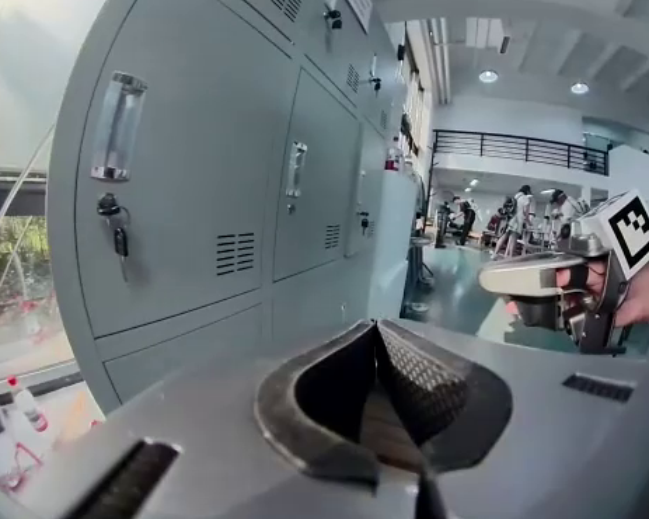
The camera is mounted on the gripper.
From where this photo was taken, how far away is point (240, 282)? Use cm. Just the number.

34.9

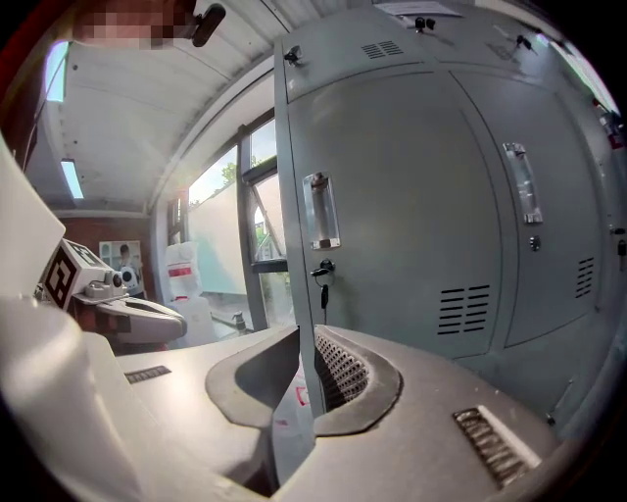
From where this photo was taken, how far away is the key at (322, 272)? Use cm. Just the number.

20.2

